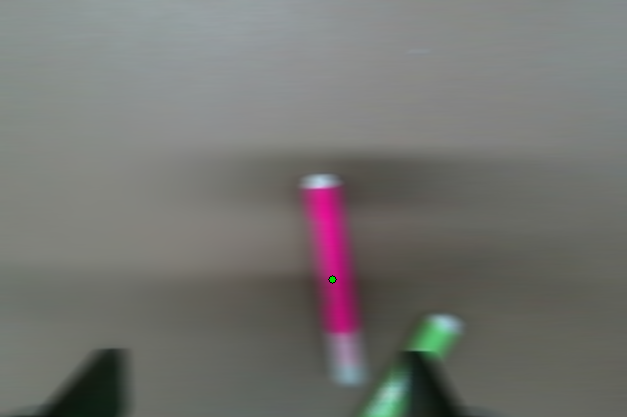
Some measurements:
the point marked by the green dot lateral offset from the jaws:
3.3 cm to the right
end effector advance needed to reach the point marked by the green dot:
11.3 cm
